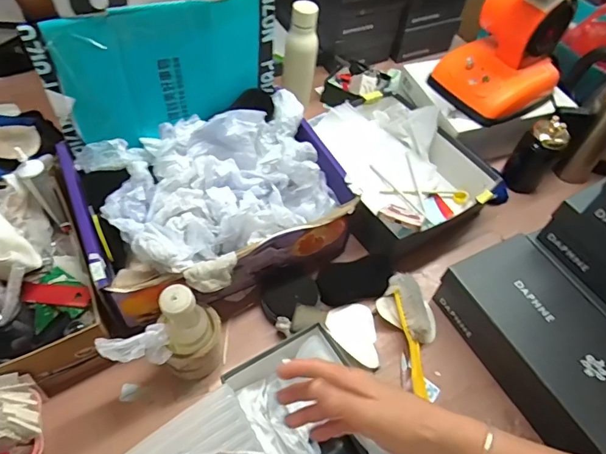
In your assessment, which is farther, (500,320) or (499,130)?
(499,130)

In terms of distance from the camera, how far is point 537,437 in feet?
2.143

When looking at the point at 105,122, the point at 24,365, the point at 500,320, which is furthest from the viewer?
the point at 105,122

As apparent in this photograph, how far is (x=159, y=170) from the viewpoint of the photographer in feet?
2.170

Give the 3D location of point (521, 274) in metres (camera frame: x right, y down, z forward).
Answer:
(0.330, 0.071, 0.702)

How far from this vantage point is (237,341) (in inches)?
28.80

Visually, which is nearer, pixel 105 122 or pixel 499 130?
pixel 105 122

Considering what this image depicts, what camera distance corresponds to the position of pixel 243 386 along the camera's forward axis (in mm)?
635

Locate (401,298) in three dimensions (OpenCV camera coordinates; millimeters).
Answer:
(156, 114, 735)

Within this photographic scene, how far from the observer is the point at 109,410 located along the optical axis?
0.638 m

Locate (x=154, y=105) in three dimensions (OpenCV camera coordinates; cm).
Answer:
(-24.3, -19.8, 73.9)

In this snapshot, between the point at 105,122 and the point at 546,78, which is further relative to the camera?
the point at 546,78

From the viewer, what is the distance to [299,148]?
2.350 feet

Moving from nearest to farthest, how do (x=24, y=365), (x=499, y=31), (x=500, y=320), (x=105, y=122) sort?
1. (x=24, y=365)
2. (x=500, y=320)
3. (x=105, y=122)
4. (x=499, y=31)

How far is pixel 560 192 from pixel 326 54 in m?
0.604

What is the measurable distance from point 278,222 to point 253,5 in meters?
0.333

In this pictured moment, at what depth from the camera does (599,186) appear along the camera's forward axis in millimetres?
623

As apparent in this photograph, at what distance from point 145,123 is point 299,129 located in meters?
0.260

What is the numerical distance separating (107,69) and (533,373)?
0.740 meters

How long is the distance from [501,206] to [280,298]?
1.620ft

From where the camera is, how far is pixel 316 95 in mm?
1066

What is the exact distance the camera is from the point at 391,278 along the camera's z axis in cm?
75.2

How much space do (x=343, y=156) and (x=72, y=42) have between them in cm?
49.9
